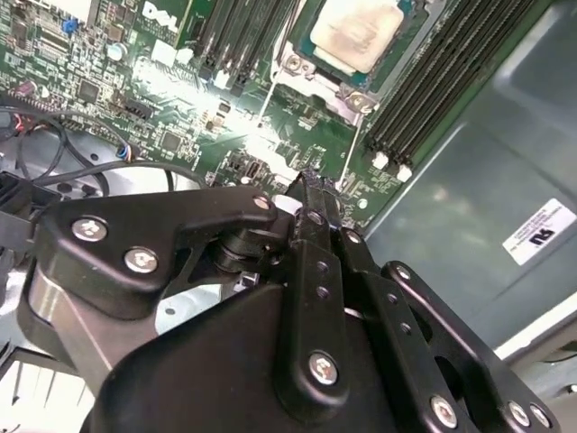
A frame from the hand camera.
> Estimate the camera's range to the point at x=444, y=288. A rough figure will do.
191 millimeters
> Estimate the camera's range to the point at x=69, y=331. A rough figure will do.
67 millimeters
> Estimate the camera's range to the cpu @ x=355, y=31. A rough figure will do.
202 millimeters
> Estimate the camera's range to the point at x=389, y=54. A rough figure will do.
215 millimeters
